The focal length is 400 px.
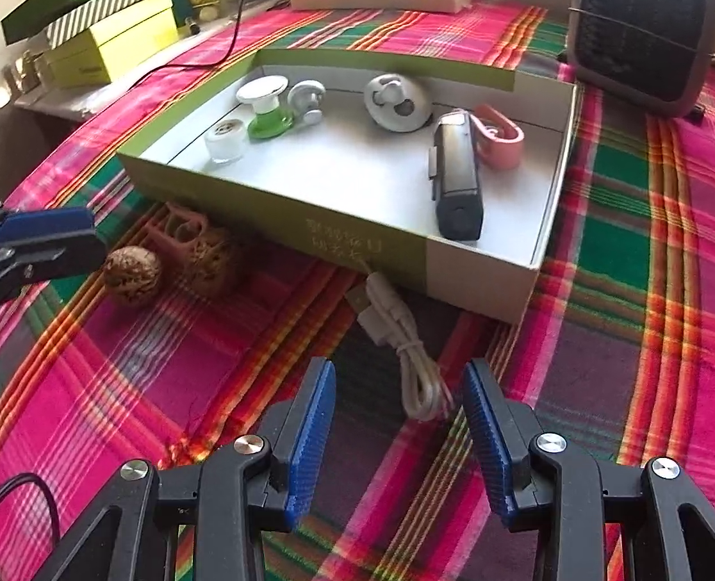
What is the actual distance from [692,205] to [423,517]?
8.54 inches

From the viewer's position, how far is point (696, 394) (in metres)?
0.109

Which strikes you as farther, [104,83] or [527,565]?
[104,83]

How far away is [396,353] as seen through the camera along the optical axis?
0.462 ft

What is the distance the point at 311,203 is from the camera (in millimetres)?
142

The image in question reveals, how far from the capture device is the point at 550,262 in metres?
0.156

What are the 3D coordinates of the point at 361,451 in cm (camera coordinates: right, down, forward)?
(0.1, 5.4, 12.5)

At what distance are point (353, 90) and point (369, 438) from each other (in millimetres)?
233

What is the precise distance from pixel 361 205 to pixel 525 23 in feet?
1.198

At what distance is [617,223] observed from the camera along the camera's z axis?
0.163 meters

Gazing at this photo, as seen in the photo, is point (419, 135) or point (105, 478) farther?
point (419, 135)

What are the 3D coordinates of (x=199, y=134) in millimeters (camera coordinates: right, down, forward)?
(-117, -110, 255)

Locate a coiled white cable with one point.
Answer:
(411,353)

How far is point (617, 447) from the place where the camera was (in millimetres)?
108

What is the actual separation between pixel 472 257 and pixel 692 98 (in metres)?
0.245

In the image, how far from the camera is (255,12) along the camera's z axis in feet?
1.707

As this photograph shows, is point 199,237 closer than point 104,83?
Yes

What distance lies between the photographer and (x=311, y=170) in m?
0.211
